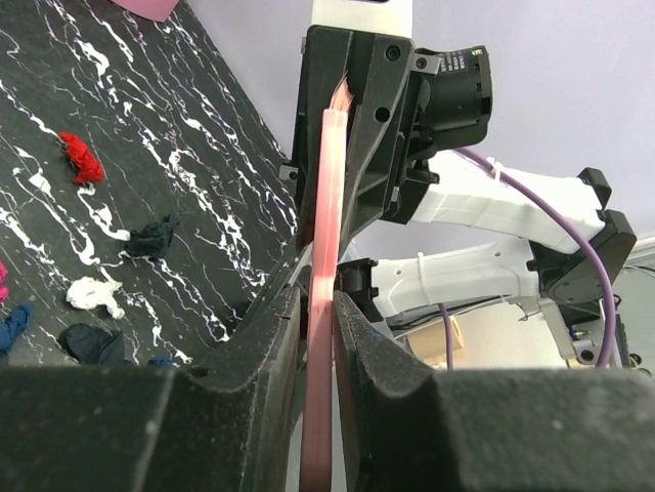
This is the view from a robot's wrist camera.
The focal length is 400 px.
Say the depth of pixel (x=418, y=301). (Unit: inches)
20.5 in
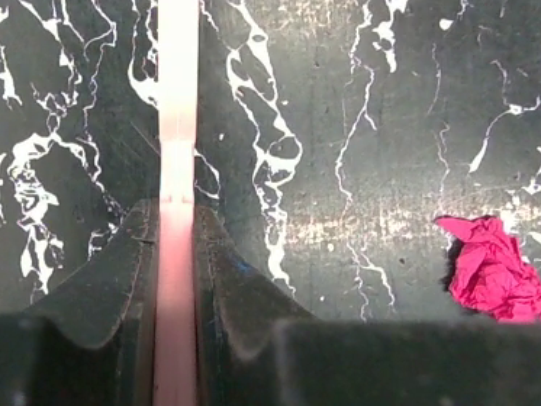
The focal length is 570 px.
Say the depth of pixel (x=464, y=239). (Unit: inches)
12.7 in
